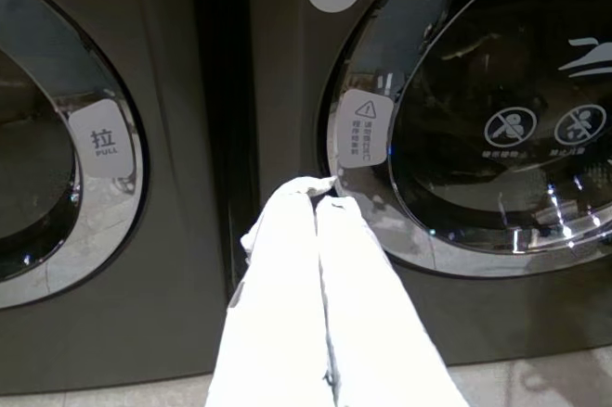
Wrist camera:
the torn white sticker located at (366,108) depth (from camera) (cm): 60.4
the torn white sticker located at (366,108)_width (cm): 5.4
